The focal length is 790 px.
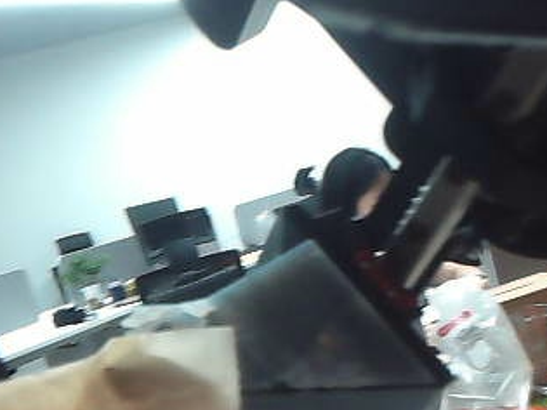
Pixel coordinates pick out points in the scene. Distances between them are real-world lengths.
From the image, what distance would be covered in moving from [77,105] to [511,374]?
448.9 centimetres

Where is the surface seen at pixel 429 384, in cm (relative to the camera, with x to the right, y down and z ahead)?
(3.6, 4.2, 17.9)

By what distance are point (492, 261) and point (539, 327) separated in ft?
0.58

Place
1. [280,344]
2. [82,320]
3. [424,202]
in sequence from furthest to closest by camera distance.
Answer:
[82,320]
[424,202]
[280,344]

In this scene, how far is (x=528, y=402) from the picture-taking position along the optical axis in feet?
2.89

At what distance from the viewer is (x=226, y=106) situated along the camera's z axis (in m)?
5.12

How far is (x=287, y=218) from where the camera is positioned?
0.20 metres

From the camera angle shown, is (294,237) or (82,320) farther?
(82,320)

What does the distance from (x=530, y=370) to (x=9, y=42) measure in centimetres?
470.9

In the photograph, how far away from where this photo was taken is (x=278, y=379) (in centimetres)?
15.7

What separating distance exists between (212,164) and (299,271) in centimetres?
481.8

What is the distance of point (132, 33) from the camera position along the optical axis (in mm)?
5279

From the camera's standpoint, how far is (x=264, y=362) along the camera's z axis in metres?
0.16

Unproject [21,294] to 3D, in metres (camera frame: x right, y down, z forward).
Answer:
(-1.187, 0.427, 3.845)

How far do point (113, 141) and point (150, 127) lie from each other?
0.787ft

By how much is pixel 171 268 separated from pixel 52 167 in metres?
1.87

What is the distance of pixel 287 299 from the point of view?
174mm

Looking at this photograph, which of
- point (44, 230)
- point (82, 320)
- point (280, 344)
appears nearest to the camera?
point (280, 344)

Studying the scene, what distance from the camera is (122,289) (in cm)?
389.7

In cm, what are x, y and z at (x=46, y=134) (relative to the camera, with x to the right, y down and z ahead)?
(-139.5, -43.0, 502.9)

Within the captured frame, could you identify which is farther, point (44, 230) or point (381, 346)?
point (44, 230)

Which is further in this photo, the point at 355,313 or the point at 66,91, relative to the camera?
the point at 66,91

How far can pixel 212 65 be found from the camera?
5133mm
